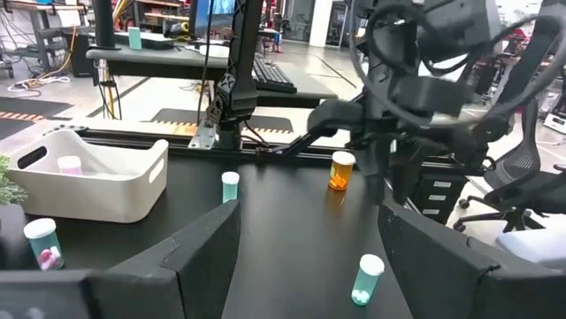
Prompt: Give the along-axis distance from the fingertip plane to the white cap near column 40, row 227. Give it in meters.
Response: around 0.171 meters

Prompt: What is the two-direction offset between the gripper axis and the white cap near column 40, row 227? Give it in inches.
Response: 11.1 inches to the left / 4.7 inches down

